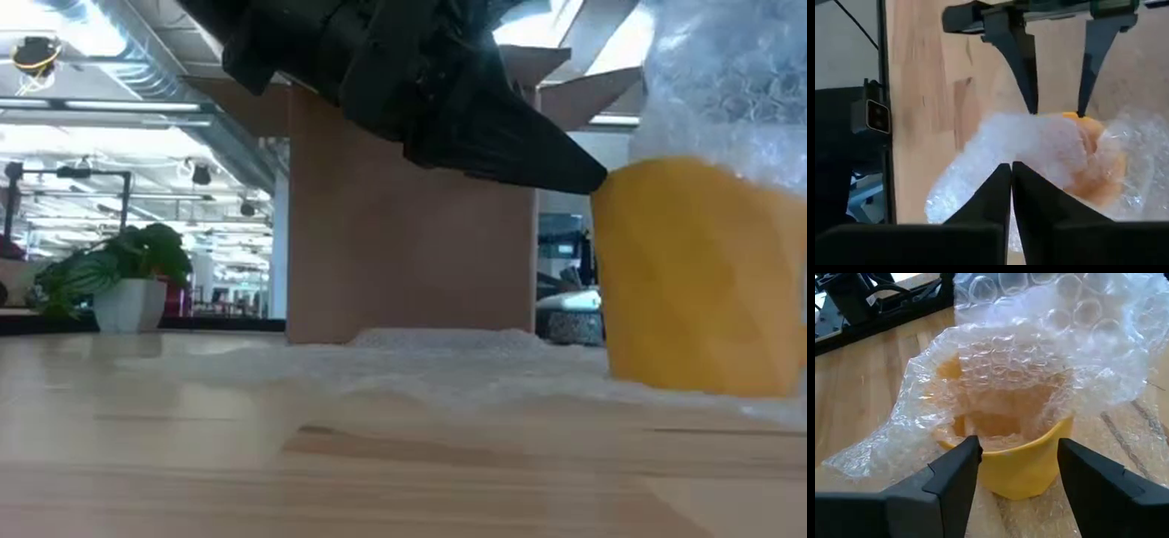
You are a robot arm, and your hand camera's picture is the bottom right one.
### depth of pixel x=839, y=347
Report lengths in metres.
Its depth is about 0.39 metres.

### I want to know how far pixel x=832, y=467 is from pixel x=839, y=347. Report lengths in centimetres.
Around 23 centimetres.

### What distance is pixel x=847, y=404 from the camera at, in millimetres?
Pixel x=847, y=404 sits about 299 millimetres away.

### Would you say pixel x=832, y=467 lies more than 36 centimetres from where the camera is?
no

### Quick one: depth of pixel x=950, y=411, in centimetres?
Roughly 13 centimetres.

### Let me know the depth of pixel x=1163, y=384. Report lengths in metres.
It's 0.22 metres away.

